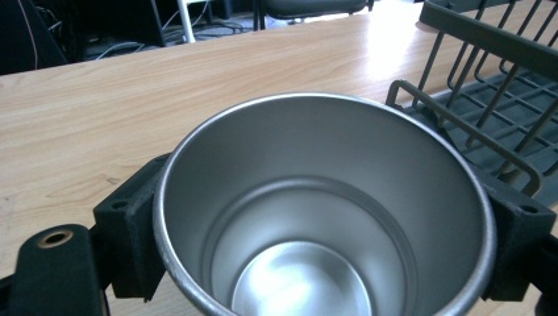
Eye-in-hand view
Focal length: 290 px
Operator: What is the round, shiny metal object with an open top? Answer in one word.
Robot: Cup
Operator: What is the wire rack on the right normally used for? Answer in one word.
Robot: Holding
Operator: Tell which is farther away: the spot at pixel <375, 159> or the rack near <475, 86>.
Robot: Comparing how far the spot at pixel <375, 159> and the rack near <475, 86> are from the camera, the farther is the rack near <475, 86>.
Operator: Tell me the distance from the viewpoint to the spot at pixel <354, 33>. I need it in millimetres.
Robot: The camera sees the spot at pixel <354, 33> at a depth of 369 mm.
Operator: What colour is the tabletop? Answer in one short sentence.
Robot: The tabletop is light brown.
